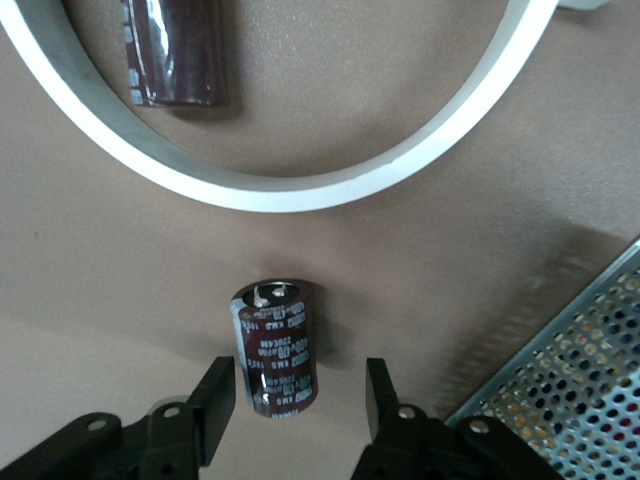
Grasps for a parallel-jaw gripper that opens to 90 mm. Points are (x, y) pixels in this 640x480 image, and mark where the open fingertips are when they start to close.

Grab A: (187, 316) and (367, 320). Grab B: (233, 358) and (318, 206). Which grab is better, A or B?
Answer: A

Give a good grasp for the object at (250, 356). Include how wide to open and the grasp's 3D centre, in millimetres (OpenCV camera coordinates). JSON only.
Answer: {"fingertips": [[222, 338], [342, 332]], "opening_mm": 50, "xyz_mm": [-17, 37, 159]}

